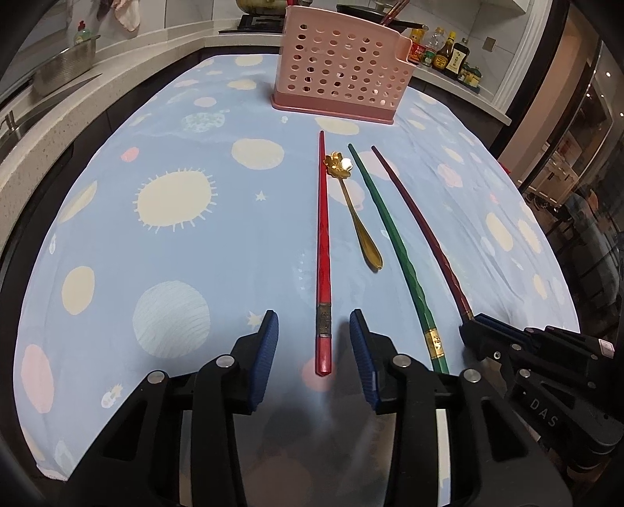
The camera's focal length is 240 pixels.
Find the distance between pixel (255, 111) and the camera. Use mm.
~254 mm
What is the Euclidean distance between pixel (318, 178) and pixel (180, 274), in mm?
~133 mm
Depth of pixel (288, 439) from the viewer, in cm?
~9.1 cm
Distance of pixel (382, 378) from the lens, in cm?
~7.1 cm
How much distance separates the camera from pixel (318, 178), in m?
~0.198 m
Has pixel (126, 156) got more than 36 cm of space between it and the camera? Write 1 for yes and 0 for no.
0
